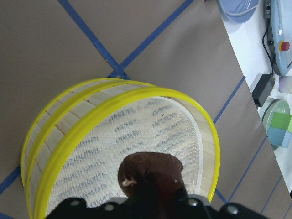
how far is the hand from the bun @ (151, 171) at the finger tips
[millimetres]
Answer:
32 millimetres
